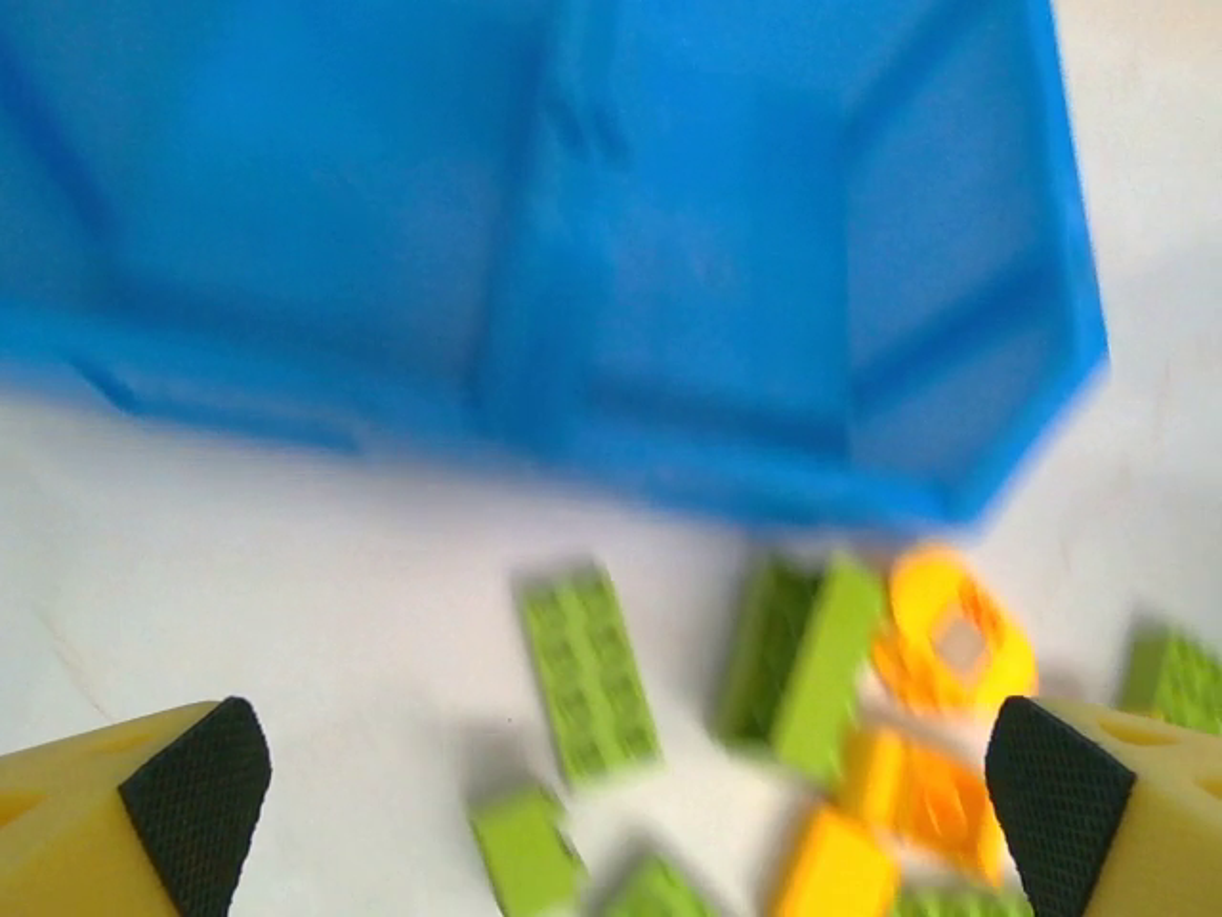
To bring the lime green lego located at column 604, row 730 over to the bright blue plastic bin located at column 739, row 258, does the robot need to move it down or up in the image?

Up

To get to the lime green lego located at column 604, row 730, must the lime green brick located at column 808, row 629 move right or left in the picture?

Left

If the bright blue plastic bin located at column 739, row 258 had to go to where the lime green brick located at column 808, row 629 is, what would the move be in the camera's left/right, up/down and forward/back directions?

8 mm to the right, then 139 mm down, then 82 mm back

